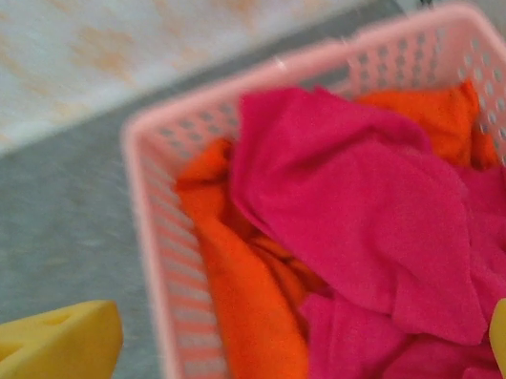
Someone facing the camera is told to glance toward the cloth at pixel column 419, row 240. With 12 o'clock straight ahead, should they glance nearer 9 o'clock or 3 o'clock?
9 o'clock
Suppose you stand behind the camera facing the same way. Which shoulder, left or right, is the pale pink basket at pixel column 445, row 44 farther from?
left
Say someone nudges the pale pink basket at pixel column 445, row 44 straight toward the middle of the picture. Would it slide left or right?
left
